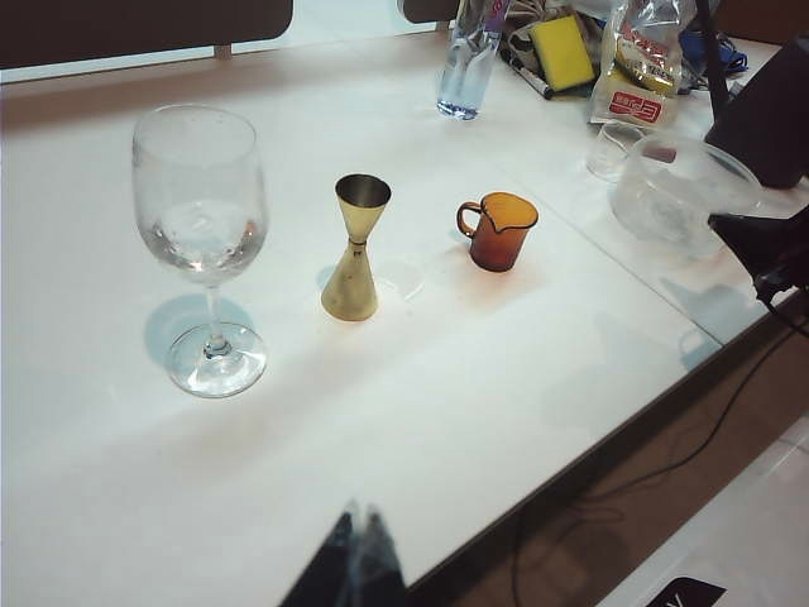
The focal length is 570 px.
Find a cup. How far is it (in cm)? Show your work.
Pixel: (510, 215)
Opposite edges: (473, 259), (509, 194)
Size in pixels = √((509 − 473)² + (259 − 194)²) = 74 px
True size ≈ 7.7 cm
Depth = focal length × true size / size in pixels = 570 × 7.7 / 74 = 59.3 cm
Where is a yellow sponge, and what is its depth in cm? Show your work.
Pixel: (558, 41)
Opposite edges: (540, 60), (583, 45)
Size in pixels = √((583 − 540)² + (60 − 45)²) = 46 px
True size ≈ 7.2 cm
Depth = focal length × true size / size in pixels = 570 × 7.2 / 46 = 89.2 cm
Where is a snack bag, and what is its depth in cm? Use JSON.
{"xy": [641, 53], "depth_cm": 84.6}
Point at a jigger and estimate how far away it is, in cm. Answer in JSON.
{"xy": [363, 195], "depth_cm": 45.5}
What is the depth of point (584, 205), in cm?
71.6
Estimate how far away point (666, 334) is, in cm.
58.0
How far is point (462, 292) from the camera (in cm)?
56.6
